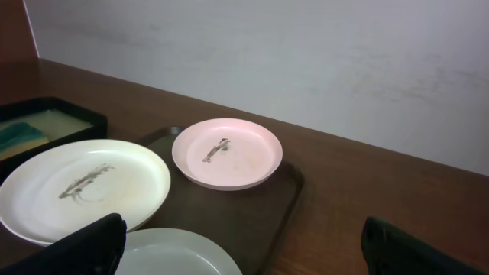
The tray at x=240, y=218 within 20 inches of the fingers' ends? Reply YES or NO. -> YES
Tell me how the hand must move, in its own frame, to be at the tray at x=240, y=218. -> left by 0.2 inches, down by 6.5 inches and forward by 7.3 inches
